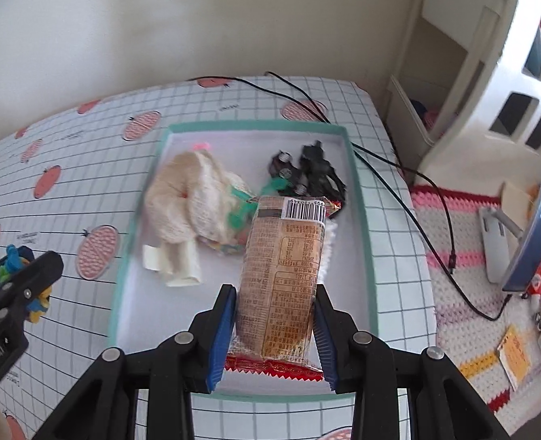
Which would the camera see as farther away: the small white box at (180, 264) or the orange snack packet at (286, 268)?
the small white box
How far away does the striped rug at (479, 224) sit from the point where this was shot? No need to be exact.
25 cm
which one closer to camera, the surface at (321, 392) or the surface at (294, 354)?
the surface at (294, 354)
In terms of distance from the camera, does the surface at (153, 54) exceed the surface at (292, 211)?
yep
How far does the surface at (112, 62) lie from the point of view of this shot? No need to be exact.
44 cm
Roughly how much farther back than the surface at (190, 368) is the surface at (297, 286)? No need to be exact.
4 cm
